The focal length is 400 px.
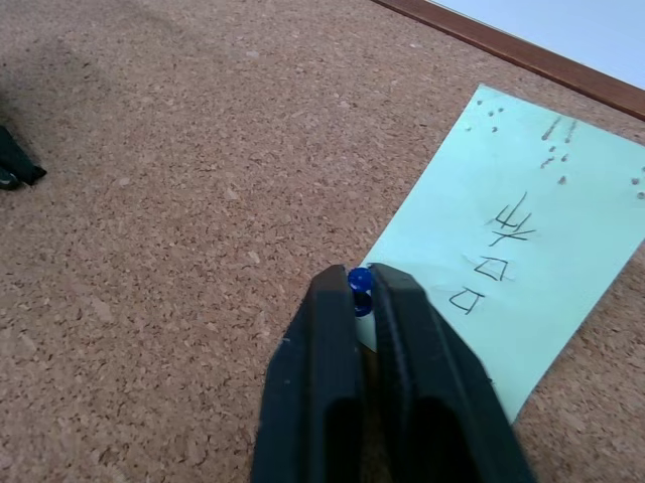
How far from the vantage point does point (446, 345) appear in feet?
0.225

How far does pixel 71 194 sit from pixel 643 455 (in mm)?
164

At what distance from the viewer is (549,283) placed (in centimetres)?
9.9

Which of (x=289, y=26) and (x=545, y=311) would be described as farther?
(x=289, y=26)

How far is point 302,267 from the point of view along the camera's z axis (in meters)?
0.109

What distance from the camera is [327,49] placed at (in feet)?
0.584

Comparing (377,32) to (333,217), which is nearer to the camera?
(333,217)

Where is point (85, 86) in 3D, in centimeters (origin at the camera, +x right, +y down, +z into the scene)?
(-9.4, -6.4, 15.8)

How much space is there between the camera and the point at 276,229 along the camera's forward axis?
117 mm

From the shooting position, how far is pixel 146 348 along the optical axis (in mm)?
95

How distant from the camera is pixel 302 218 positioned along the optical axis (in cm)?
11.9

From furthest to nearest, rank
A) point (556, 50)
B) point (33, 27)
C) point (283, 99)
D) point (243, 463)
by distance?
point (556, 50)
point (33, 27)
point (283, 99)
point (243, 463)

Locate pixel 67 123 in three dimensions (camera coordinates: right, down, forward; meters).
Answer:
(-0.092, -0.044, 0.144)

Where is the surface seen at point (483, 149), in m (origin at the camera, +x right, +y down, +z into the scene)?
(0.049, -0.028, 0.117)

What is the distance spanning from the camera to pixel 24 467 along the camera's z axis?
0.262 feet

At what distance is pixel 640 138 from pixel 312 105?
124mm

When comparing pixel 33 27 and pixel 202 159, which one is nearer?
pixel 202 159

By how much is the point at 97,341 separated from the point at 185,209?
0.146ft

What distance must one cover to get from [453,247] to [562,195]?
0.102ft

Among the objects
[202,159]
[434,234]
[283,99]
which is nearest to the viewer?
[434,234]

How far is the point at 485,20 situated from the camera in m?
0.221
